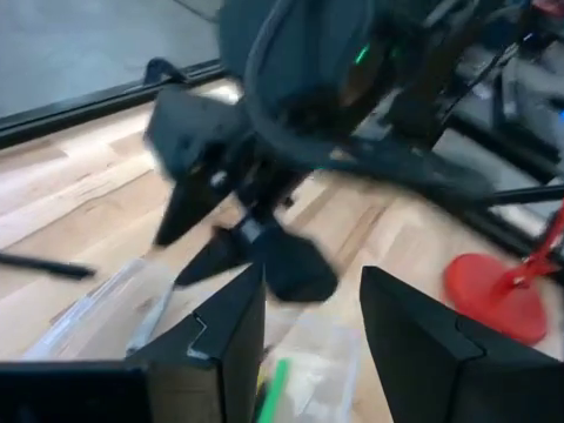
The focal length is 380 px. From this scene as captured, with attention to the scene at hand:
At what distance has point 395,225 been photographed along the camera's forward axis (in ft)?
2.036

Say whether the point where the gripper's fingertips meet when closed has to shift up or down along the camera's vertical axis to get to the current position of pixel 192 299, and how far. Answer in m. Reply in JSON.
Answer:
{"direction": "down", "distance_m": 0.073}

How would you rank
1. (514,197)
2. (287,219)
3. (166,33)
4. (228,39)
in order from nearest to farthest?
(228,39), (287,219), (514,197), (166,33)

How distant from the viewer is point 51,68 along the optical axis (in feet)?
7.601

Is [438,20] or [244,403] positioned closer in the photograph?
[244,403]

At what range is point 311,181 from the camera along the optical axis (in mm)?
628

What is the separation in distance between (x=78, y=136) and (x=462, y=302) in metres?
0.576

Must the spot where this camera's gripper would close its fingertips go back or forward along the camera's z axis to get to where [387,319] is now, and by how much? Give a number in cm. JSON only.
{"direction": "back", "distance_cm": 2.5}

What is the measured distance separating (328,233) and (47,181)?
1.213 ft

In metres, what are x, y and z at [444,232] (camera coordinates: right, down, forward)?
(0.279, 0.035, 0.652)

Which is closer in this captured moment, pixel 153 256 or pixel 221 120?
pixel 221 120

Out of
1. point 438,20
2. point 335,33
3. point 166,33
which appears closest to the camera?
point 335,33

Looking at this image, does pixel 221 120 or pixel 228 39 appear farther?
pixel 221 120

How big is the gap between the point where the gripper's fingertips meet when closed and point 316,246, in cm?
13.7

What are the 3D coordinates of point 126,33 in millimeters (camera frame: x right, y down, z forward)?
(-1224, -1400, 2977)

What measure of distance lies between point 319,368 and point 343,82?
12.58 inches

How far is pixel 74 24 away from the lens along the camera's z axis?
110.69 inches

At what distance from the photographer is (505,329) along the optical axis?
0.490 meters

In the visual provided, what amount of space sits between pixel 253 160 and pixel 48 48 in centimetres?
289.9

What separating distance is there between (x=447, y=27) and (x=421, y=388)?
0.203m

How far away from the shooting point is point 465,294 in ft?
1.697

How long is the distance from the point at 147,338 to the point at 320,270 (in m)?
0.221

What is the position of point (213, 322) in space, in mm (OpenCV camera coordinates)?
(-13, 21, 71)

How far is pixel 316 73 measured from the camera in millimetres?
160

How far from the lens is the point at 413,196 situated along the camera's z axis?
0.700 metres

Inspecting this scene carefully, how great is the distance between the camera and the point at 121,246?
42.4cm

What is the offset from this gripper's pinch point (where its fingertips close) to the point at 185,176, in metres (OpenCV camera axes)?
(-0.062, -0.039, 0.098)
